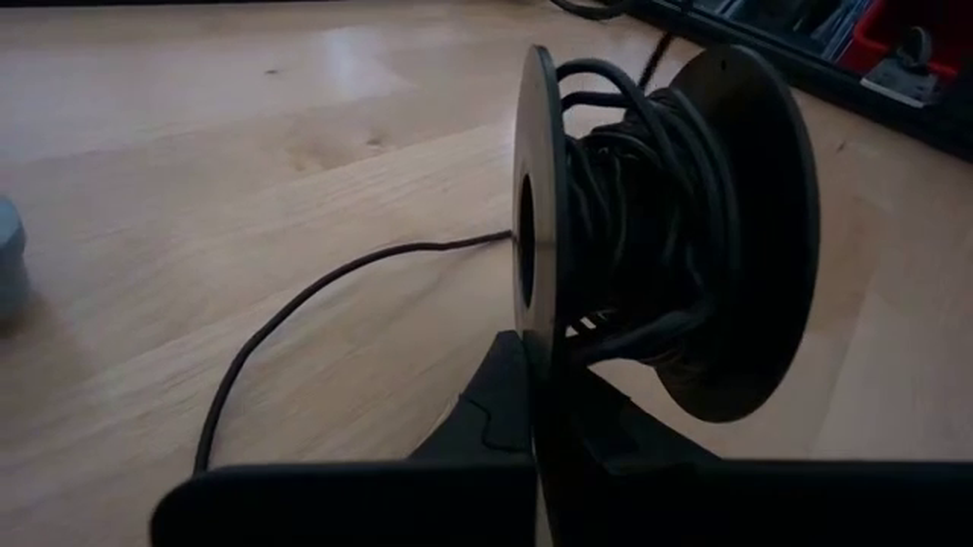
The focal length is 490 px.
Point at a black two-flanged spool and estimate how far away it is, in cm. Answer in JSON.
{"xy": [721, 356], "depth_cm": 8.3}
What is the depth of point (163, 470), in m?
0.096
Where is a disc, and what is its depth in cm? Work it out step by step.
Position in the image: (738, 91)
Edges: (733, 418), (751, 52)
Size in pixels = √((751 - 733)² + (418 - 52)²) = 366 px
True size ≈ 6.1 cm
Distance from the camera = focal length × true size / size in pixels = 490 × 6.1 / 366 = 8.2 cm
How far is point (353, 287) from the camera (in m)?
0.142
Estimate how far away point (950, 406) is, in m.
0.164
